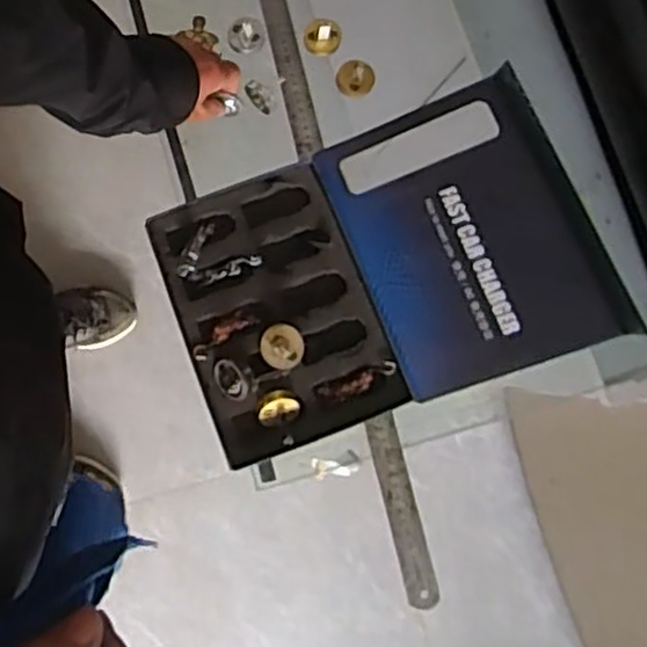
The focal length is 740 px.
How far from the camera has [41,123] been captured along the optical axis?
139.4 centimetres

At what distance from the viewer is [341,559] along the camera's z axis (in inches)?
58.59

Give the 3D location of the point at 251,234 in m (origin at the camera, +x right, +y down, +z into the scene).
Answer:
(-0.072, -0.088, 0.722)

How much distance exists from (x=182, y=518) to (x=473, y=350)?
0.90 meters

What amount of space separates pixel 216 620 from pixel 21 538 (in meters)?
1.17

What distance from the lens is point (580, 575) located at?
4.622 feet

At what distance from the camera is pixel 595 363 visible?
2.628ft

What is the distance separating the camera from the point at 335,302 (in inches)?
28.92

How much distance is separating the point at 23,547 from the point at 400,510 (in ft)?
1.45

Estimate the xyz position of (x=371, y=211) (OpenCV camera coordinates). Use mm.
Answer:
(42, -109, 719)

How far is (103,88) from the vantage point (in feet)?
1.74

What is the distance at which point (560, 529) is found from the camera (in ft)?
4.61

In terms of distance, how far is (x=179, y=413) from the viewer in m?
1.44

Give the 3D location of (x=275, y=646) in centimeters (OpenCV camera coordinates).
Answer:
(-10.4, 53.6, 147.3)

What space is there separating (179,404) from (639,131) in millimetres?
949

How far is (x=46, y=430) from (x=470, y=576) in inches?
48.72

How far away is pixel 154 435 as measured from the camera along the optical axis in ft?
4.71

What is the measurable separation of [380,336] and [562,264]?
170 mm
